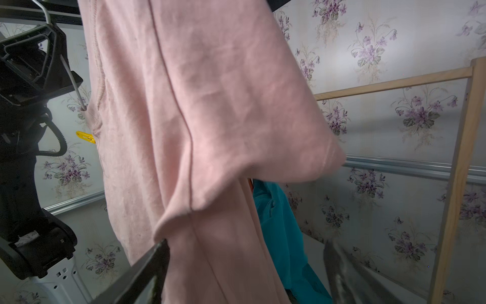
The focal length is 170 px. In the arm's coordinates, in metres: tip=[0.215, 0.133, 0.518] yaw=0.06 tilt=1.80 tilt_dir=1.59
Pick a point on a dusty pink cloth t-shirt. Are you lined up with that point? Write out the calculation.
Dusty pink cloth t-shirt: at (203, 114)
Spot straight below the gripper: (245, 248)
Offset right in the image ≈ -0.006 m
Offset up in the image ≈ -0.006 m, ignoring height (the point only appears above the landing spot because of the viewpoint)
Image right, in the arm's axes = (cos(yaw), sin(yaw)) = (cos(0.06), sin(0.06)) = (0.998, 0.060)
Image up, in the arm's axes = (-sin(yaw), cos(yaw)) = (-0.060, 0.998)
Move = offset right · image right + offset up · image up = -0.006 · (0.998, 0.060) + (-0.006) · (-0.060, 0.998) = (-0.006, -0.006) m
Goal = tip + move = (0.215, 0.133) + (-0.006, -0.006) = (0.209, 0.127) m
Length of the move = √((-0.006)² + (-0.006)²) = 0.008 m
Lined up (within 0.02 m)? 0.008 < 0.02, so yes
